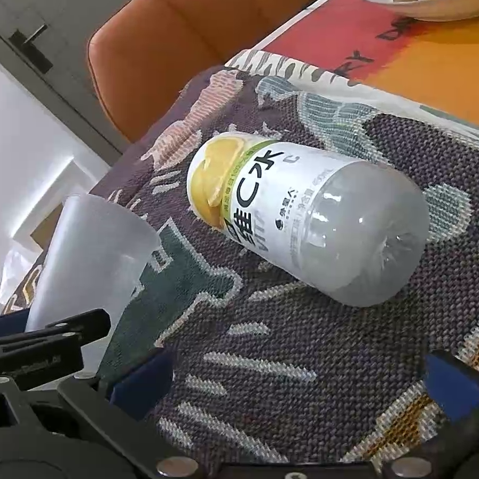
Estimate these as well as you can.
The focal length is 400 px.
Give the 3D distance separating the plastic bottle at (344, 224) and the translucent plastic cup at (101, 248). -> 17.1 cm.
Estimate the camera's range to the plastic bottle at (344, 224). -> 15.2 cm.
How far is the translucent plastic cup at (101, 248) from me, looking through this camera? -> 24.1 cm.
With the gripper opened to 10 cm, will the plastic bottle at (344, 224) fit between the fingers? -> Yes.
